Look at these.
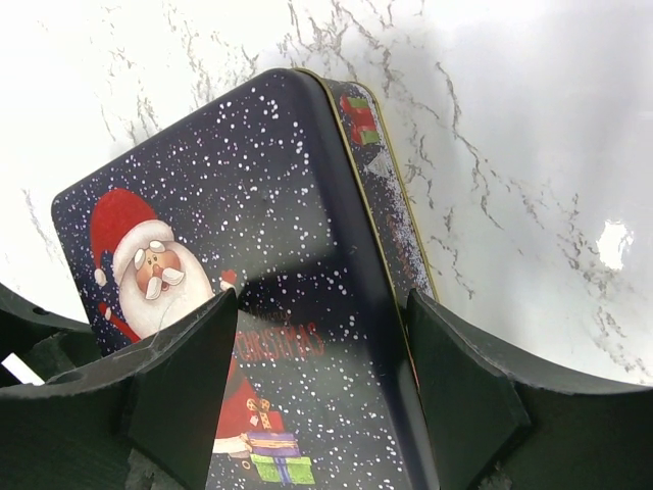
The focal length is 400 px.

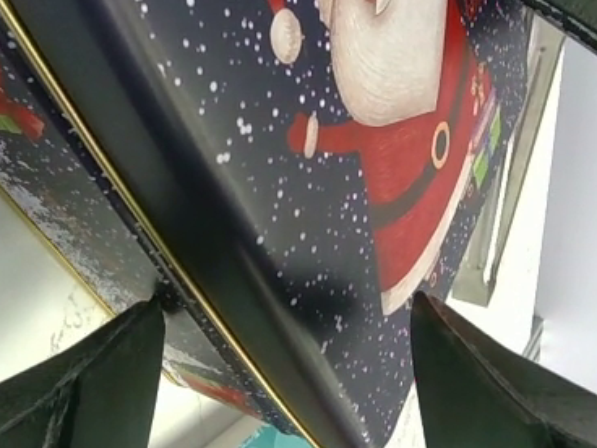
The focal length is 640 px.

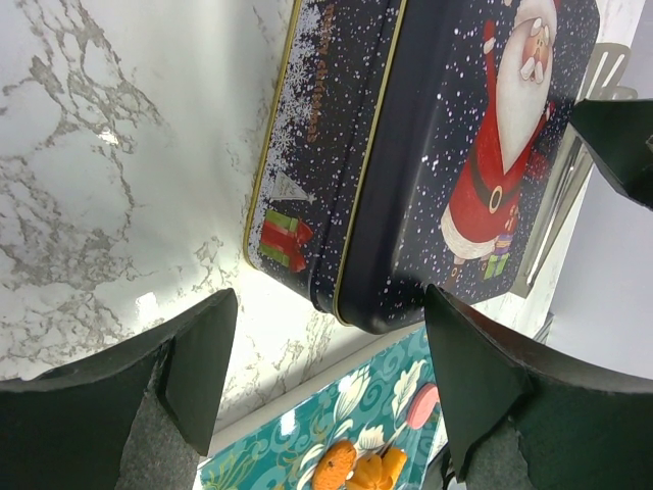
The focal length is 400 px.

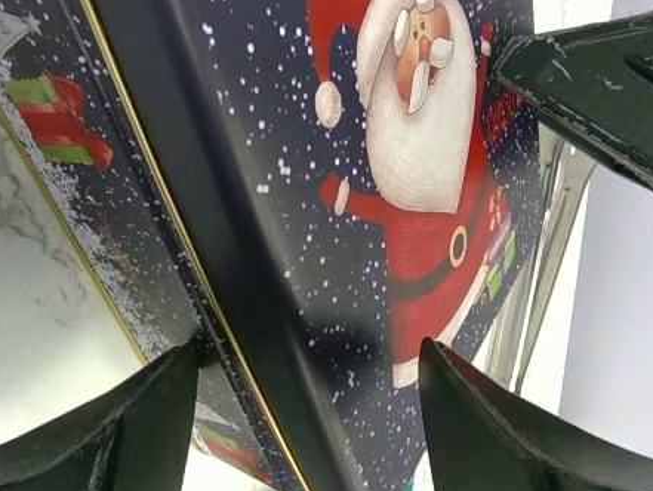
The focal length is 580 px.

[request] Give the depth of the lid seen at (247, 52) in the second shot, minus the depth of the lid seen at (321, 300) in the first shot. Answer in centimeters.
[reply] -3.6
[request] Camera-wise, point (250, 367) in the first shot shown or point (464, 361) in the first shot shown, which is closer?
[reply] point (464, 361) in the first shot shown
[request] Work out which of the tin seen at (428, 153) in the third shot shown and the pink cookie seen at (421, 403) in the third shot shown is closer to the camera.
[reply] tin
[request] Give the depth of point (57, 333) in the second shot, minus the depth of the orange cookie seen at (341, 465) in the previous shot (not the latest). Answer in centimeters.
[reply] -12.0
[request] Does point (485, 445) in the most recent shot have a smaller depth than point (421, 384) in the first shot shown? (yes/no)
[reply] Yes.
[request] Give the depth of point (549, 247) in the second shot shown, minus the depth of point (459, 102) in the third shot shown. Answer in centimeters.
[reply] 59.8
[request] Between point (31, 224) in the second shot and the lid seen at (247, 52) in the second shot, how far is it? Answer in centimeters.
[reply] 8.0
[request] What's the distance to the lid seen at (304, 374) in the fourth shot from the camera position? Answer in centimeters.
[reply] 12.1
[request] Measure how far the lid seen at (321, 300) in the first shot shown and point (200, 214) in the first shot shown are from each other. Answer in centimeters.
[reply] 6.0
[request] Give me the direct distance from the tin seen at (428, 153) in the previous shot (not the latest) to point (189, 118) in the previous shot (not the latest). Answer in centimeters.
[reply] 8.1
